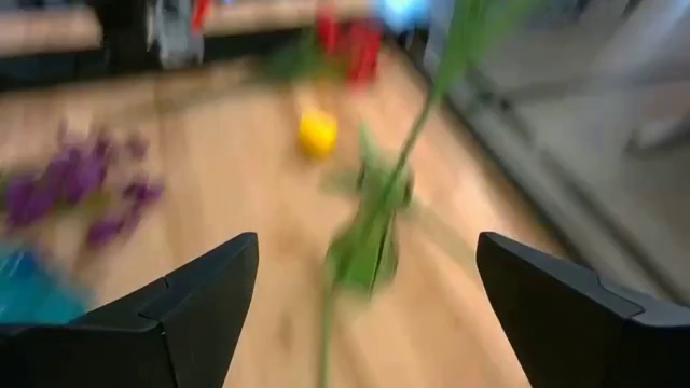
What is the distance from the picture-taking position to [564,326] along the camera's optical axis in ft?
0.233

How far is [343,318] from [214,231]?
14.5 cm

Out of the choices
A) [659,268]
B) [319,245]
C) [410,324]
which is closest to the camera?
[410,324]

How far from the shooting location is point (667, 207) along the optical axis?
1553 mm

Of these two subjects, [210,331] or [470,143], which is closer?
[210,331]

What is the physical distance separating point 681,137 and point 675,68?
30.10 inches

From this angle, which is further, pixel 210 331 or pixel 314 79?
pixel 314 79

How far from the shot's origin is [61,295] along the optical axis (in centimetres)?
23.9

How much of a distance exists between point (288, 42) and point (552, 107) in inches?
74.98

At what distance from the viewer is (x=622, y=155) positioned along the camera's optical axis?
1735mm

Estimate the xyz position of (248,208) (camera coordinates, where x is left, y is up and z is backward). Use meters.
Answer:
(0.094, -0.018, -0.347)

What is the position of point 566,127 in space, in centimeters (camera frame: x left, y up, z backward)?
(-117.9, 32.9, -182.5)

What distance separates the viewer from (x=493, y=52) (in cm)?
219.2

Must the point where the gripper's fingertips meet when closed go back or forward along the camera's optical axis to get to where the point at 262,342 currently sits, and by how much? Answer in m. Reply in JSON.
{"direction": "forward", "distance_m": 0.167}

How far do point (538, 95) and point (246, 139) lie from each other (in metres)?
2.044

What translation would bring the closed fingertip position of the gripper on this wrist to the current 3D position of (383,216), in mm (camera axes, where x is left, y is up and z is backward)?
(-18, 0, -137)

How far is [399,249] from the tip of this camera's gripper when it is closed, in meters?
0.236

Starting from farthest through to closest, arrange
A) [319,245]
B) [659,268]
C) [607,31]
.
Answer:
[607,31] > [659,268] > [319,245]

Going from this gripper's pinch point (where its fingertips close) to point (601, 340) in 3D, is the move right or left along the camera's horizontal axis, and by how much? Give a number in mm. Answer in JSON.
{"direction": "right", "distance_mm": 36}

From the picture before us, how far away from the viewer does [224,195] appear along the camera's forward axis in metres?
0.353

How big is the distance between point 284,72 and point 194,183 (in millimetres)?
204

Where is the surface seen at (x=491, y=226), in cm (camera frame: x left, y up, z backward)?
(-15.5, -3.8, -36.4)

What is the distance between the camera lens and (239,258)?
0.291 ft

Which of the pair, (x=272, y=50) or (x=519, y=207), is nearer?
(x=519, y=207)

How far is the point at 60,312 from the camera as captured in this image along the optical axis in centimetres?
23.9

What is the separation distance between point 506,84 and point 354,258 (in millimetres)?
2067

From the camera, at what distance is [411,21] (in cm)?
53.3
